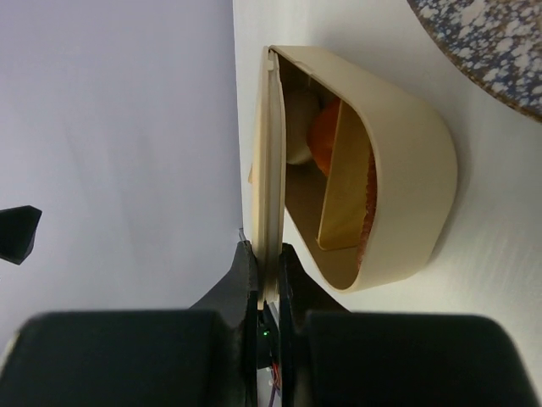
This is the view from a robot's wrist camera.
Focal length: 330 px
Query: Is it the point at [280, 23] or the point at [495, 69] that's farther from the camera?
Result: the point at [280, 23]
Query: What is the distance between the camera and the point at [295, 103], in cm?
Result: 24.3 cm
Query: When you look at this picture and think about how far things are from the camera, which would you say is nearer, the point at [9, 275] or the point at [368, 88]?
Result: the point at [368, 88]
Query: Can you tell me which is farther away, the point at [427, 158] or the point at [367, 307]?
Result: the point at [367, 307]
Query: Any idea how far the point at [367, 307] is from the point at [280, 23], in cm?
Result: 28.0 cm
